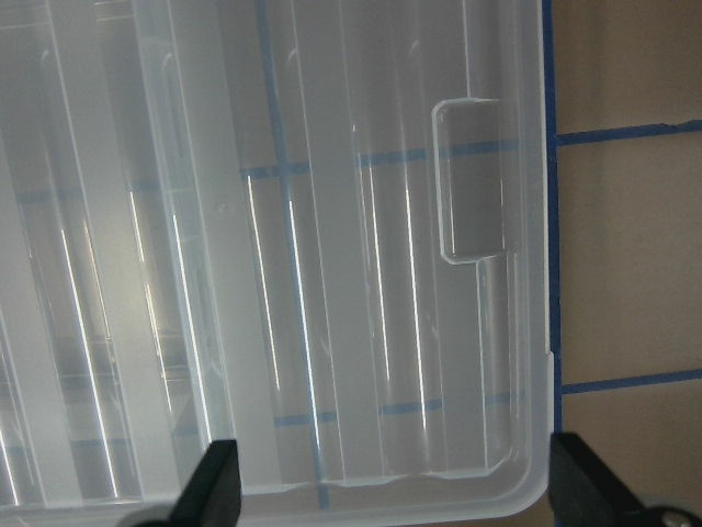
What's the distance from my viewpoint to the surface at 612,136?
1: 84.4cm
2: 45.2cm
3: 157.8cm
2
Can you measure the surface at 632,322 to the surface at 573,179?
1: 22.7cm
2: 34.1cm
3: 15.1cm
3
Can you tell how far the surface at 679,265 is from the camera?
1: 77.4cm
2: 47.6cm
2
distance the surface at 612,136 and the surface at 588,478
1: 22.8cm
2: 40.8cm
2
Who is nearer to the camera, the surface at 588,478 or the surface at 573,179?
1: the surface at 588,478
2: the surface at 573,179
1
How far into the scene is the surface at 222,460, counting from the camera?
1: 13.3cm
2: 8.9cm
1
